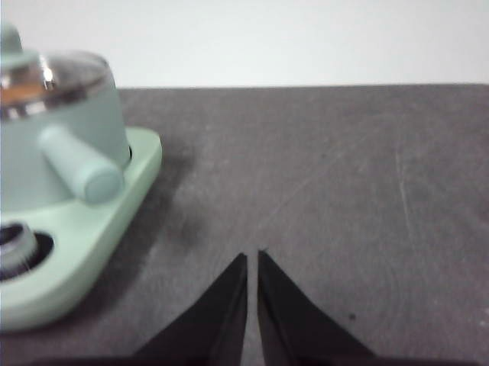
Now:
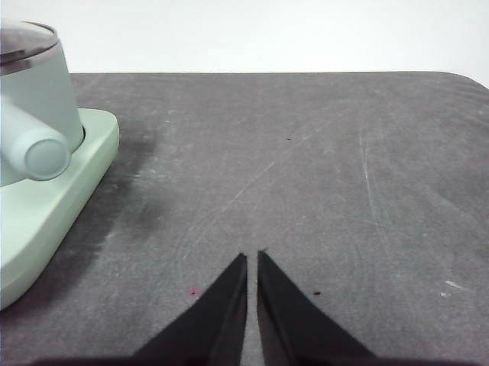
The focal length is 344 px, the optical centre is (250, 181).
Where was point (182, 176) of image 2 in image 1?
[220, 193]
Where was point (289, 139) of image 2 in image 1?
[323, 156]
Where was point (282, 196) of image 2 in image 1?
[316, 215]
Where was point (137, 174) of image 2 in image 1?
[178, 190]
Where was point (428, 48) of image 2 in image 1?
[468, 60]
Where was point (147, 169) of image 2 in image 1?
[186, 185]
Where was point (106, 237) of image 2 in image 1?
[150, 252]
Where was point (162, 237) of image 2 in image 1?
[201, 253]
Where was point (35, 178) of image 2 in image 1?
[90, 201]
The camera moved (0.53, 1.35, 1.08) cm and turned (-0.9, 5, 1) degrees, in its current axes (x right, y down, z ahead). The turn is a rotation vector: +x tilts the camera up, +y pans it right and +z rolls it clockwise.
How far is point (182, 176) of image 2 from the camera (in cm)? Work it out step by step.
In image 1: (220, 193)
Lens distortion: small
With the camera's turn undone = (220, 193) rotated by (0.9, -5, -1) degrees = (190, 188)
Disparity in y = 188 - 176 = 12 px
Pixels from centre = 188 - 181 = 7 px
Depth = (focal length * move down - pixels from centre * move ahead) / disparity = (344 * 1.35 - 7 * 1.08) / 12 = (464.4 - 7.56) / 12 = 456.84 / 12 = 38.1 cm
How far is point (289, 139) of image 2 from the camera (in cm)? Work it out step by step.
In image 1: (323, 156)
Lens distortion: small
With the camera's turn undone = (323, 156) rotated by (0.9, -5, -1) degrees = (292, 150)
Disparity in y = 150 - 139 = 11 px
Pixels from centre = 150 - 181 = -31 px
Depth = (focal length * move down - pixels from centre * move ahead) / disparity = (344 * 1.35 - (-31) * 1.08) / 11 = (464.4 - (-33.48)) / 11 = 497.88 / 11 = 45.3 cm
